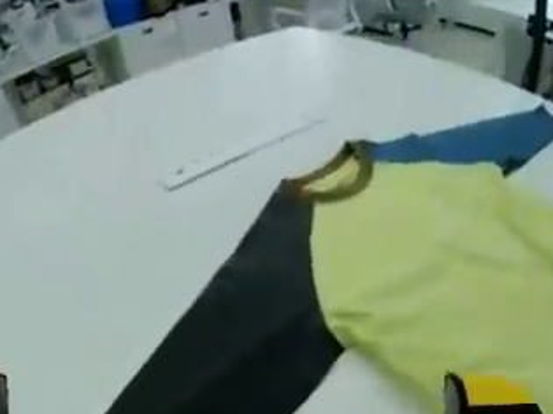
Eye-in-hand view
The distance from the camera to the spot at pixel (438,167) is 46.4 centimetres.
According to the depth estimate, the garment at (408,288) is 32.2 centimetres from the camera.
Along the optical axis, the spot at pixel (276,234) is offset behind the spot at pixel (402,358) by 12.6 centimetres.
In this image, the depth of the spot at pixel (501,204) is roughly 39.7 centimetres.
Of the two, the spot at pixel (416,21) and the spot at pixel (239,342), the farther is the spot at pixel (416,21).
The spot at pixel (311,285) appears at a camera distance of 33.7 centimetres.
